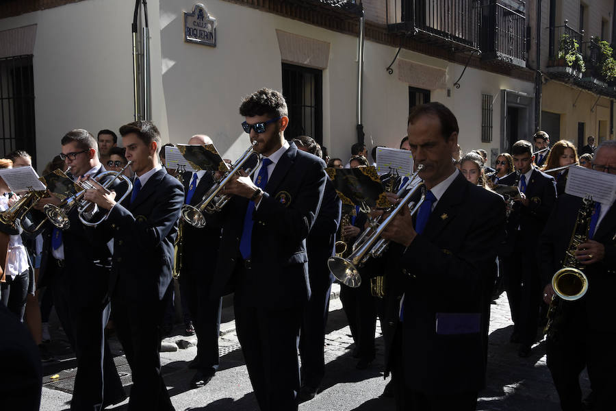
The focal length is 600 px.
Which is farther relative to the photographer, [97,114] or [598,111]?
[598,111]

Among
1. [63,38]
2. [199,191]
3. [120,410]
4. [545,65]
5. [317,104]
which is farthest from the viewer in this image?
[545,65]

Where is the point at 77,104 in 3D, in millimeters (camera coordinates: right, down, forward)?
(-3118, -1363, 8148)

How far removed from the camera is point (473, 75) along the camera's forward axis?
14.7m

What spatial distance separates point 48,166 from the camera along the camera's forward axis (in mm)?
6430

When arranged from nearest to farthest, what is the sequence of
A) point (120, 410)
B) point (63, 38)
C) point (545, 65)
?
point (120, 410), point (63, 38), point (545, 65)

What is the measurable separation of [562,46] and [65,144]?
58.8 ft

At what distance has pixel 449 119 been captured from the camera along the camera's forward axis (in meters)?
2.65

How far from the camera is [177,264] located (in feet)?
18.2

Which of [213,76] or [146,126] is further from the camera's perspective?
[213,76]

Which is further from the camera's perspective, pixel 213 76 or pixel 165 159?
pixel 213 76

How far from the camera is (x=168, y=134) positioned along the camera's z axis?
735 centimetres

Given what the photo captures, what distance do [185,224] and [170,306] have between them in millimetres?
1335

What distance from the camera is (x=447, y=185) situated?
8.75 ft

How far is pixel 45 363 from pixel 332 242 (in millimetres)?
2913

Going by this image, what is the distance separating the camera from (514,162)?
6875mm

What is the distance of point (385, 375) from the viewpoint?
9.45 feet

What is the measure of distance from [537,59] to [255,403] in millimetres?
16184

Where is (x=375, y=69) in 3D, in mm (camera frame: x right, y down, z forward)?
(1253, -2525, 11219)

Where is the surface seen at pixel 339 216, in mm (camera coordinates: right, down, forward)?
(274, 97, 5195)

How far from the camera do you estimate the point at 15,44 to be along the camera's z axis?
8789 millimetres

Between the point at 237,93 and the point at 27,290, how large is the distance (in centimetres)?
407

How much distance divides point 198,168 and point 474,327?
1.93 m
